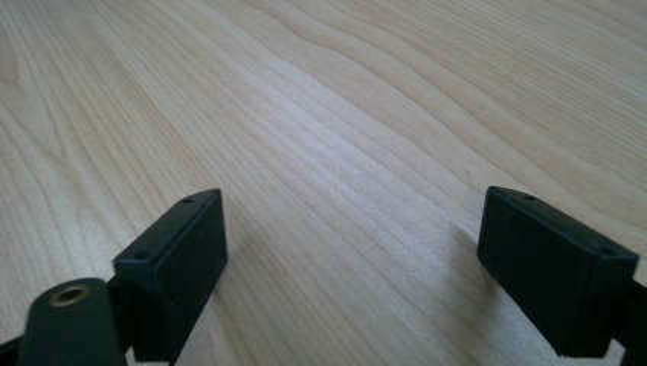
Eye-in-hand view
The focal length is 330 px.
Input: Measure the point at (383, 256) to the point at (542, 345), straight line.
A. 91 mm
B. 48 mm
Output: B
Input: Estimate the distance that separates the point at (363, 179) and the point at (238, 183).
A. 43 mm
B. 31 mm
Output: A
Input: Nearer to camera: the point at (542, 345), or the point at (238, 183)?
A. the point at (238, 183)
B. the point at (542, 345)
Output: B
Input: What's the distance from my viewpoint to the point at (481, 345)?
A. 48 mm
B. 171 mm
C. 91 mm
Output: C
Input: Does the point at (34, 89) lie farther from the camera than the point at (383, 256)?
A. No
B. Yes
Output: B
Input: Range to the point at (246, 118)?
A. 281 mm
B. 128 mm
C. 614 mm
Output: B
